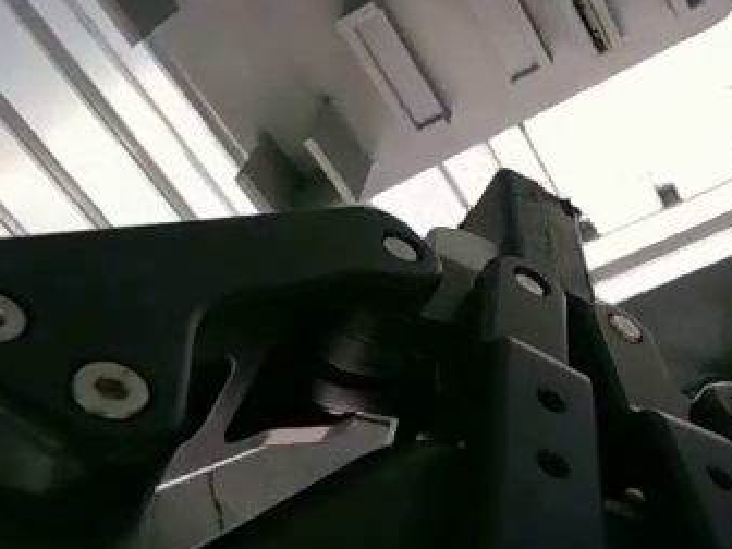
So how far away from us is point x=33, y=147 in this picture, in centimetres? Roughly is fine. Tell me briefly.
Point x=33, y=147 sits 40 centimetres from the camera.

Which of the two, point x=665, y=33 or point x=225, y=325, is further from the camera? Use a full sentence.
In this photo, of point x=665, y=33 and point x=225, y=325, the more distant one is point x=665, y=33.

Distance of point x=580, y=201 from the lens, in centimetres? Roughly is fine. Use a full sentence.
The distance from the camera to point x=580, y=201 comes out to 38 centimetres.

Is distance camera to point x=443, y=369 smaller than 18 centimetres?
yes

